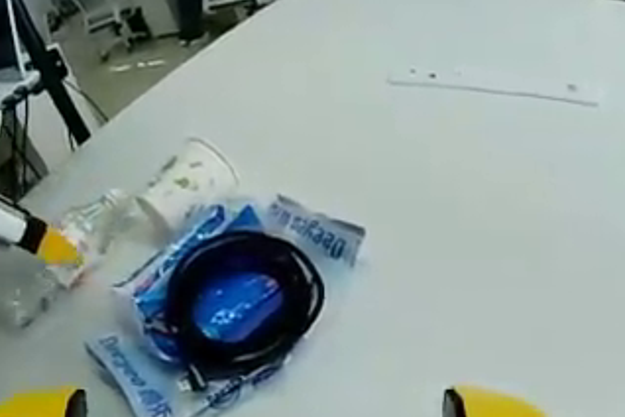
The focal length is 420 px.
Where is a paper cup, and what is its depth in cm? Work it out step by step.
Position in the image: (197, 179)
Edges: (153, 224), (221, 156)
Span in the image = √((221 - 153)² + (224 - 156)²) = 96 px
Actual span ≈ 9.0 cm
Distance from the camera = focal length · actual span / span in the image = 420 · 9.0 / 96 = 39.4 cm
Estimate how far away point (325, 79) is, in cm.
58.1
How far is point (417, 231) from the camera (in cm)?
32.2
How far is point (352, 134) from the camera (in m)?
0.454
